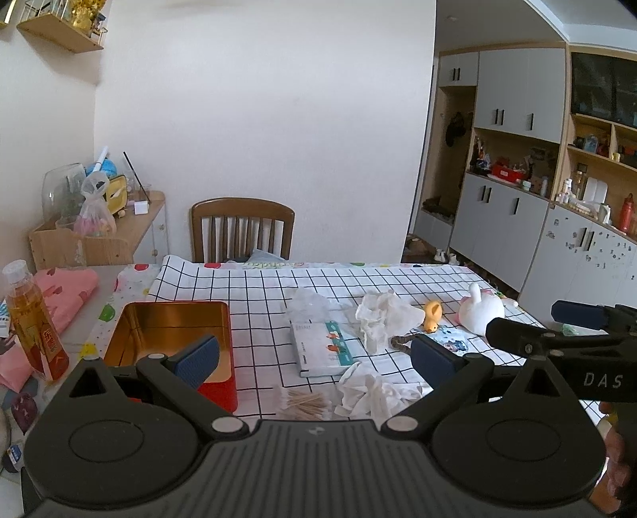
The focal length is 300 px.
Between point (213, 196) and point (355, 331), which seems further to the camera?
point (213, 196)

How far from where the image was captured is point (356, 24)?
109.6 cm

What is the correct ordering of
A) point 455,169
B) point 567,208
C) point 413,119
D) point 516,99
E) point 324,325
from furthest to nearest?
point 455,169, point 516,99, point 567,208, point 413,119, point 324,325

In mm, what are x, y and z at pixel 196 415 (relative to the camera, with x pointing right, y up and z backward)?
(-30, -37, -63)

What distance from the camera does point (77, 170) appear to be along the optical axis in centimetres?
67.1

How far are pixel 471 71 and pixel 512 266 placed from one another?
195.2 centimetres

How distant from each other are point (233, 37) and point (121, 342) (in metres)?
1.272

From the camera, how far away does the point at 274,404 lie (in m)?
0.380

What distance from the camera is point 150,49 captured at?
0.886 meters

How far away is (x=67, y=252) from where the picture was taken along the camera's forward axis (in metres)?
0.588

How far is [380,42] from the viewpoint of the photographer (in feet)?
3.825

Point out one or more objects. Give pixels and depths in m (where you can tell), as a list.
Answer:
- wooden chair (243, 227): 1.333 m
- clear plastic wrapper (307, 303)
- white plush rabbit (480, 309): 0.547 m
- tissue pack (323, 349): 0.470 m
- small orange toy (433, 312): 0.606 m

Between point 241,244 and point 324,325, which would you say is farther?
point 241,244

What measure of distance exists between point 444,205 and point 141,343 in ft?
10.978

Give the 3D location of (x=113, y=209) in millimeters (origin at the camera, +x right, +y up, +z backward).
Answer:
(-728, 204, -879)

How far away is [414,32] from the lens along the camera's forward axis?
3.852 ft

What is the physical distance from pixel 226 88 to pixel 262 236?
0.698 meters

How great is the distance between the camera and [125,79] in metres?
0.910
